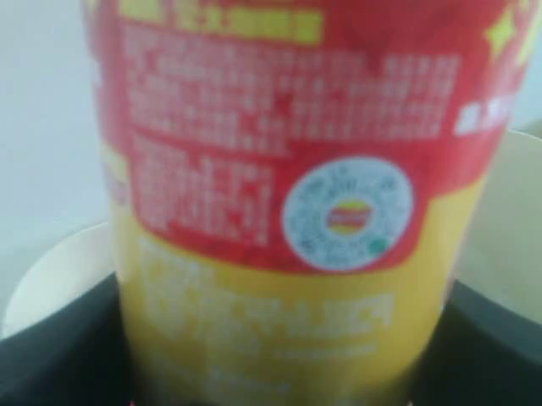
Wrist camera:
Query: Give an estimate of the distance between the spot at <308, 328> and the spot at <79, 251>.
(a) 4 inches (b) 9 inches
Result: (b)
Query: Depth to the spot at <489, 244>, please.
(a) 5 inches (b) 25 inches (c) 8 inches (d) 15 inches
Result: (d)
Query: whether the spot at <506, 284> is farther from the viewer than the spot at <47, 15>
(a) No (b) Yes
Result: (b)
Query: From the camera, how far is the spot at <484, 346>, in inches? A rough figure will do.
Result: 3 inches
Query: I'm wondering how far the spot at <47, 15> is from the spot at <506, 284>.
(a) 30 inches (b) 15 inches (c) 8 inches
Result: (b)
